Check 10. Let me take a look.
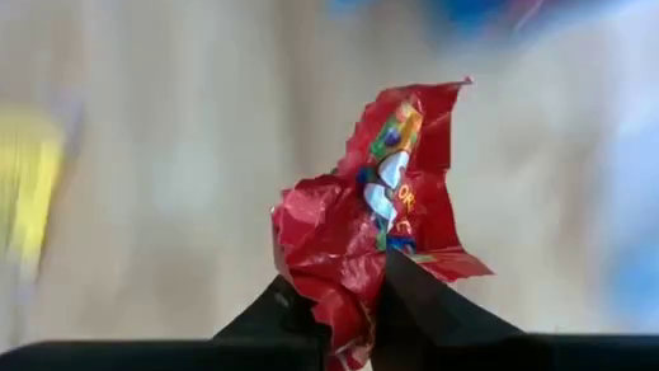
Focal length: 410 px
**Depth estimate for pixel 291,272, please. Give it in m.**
0.074 meters.

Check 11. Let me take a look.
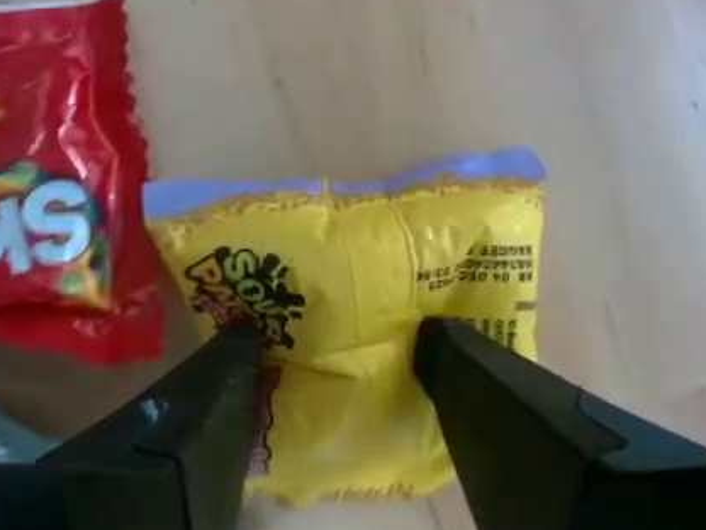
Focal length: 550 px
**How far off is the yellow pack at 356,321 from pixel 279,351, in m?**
0.015 meters.

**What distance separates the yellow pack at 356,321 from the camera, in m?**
0.095 meters.

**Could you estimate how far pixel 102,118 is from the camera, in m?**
0.095 meters.

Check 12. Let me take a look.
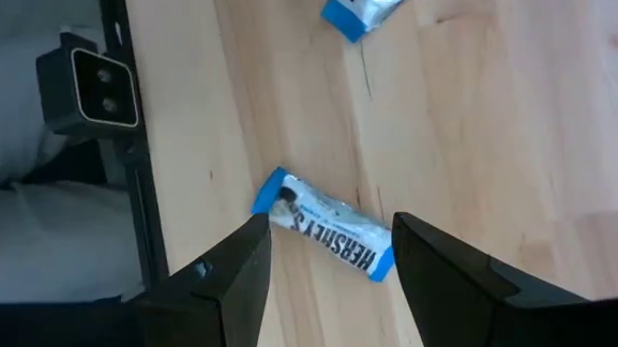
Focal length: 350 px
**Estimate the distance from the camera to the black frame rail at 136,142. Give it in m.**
0.232 meters.

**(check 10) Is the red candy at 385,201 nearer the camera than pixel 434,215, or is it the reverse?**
The red candy at 385,201.

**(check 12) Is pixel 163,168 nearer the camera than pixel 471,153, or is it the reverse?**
Pixel 471,153.

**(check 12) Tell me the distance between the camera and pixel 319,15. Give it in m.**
0.214 meters.

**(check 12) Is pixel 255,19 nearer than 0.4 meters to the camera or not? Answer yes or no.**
Yes.

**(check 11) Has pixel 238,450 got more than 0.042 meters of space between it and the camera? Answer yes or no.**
Yes.

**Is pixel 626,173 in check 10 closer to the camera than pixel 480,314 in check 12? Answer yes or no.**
No.

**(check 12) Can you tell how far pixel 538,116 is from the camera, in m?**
0.190 meters.

